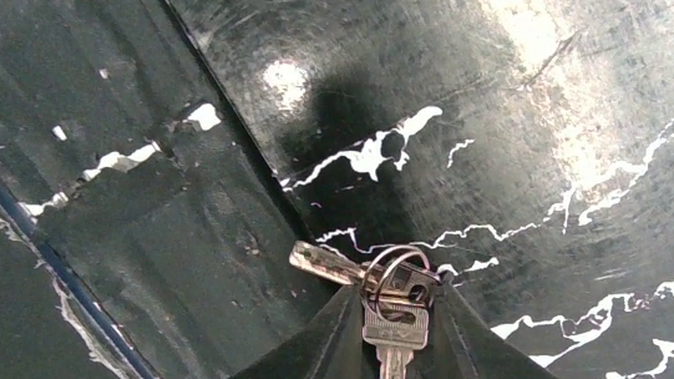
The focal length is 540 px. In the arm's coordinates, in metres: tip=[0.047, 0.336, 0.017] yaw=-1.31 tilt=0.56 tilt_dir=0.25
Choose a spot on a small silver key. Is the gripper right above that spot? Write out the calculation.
Small silver key: pixel (396, 332)
Going straight down, the gripper lands at: (396, 295)
Gap right in the image ≈ 0.001 m
Gap up in the image ≈ -0.009 m
Image right, in the arm's axes = (cos(yaw), sin(yaw)) = (cos(-1.31), sin(-1.31)) = (0.258, -0.966)
Image up, in the arm's axes = (-sin(yaw), cos(yaw)) = (0.966, 0.258)
Move = gap right · image right + gap up · image up = 0.001 · (0.258, -0.966) + (-0.009) · (0.966, 0.258) = (-0.008, -0.003) m
Goal = tip + move = (0.047, 0.336) + (-0.008, -0.003) = (0.039, 0.333) m
Length of the move = √((-0.008)² + (-0.003)²) = 0.009 m
Lined up (within 0.02 m)? 0.009 < 0.02, so yes
